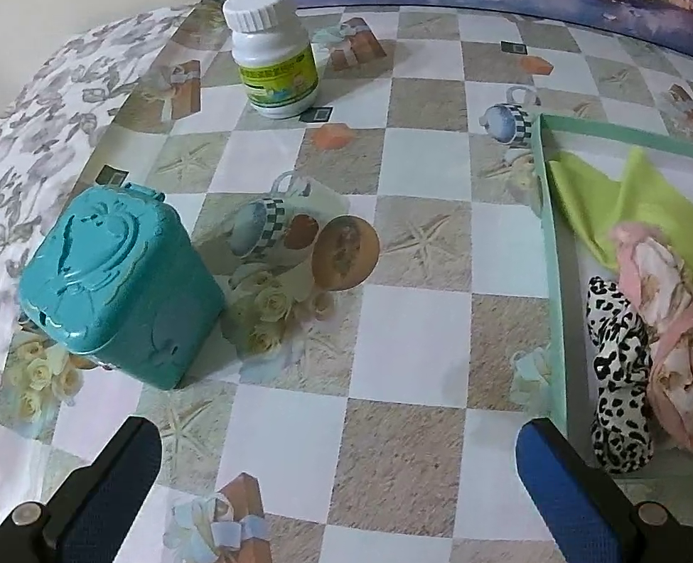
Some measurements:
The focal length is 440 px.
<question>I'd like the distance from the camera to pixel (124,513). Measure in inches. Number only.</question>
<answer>3.1</answer>
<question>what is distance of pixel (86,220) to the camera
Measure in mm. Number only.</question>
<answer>186</answer>
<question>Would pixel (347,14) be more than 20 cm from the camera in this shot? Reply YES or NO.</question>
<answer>YES</answer>
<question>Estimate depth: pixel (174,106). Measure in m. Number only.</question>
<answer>0.360</answer>
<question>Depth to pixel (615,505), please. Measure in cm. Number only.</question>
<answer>6.7</answer>
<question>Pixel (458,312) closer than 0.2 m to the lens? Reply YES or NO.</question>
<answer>NO</answer>
